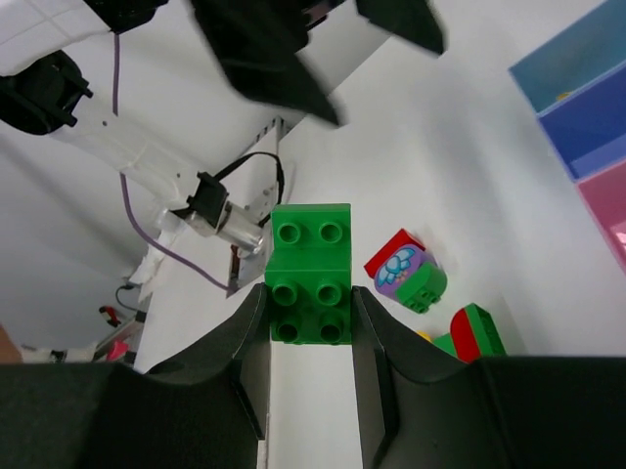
Hey, how wide's the green lego at column 312, row 268? Measure in centimetres. Round it. Write numbers in words. three centimetres
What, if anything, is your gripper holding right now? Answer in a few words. Green toy bricks
Check the length of the green lego at column 312, row 268. Measure in centimetres. Round it. Write numbers in words. five centimetres
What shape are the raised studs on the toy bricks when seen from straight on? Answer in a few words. Round
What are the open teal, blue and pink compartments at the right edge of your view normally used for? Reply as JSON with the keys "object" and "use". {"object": "open compartments", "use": "storing or sorting small items"}
